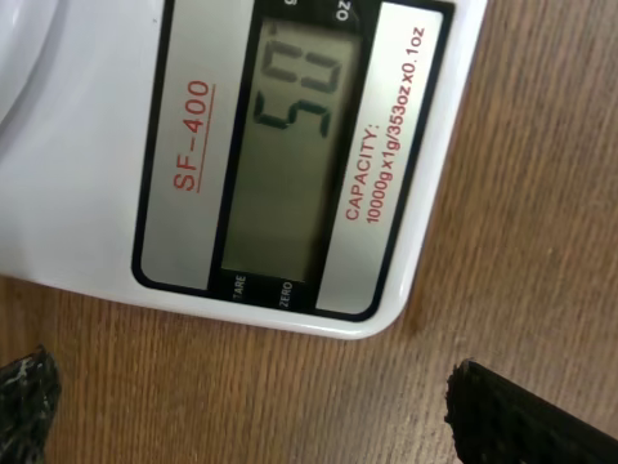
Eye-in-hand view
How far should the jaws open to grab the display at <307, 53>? 2 cm
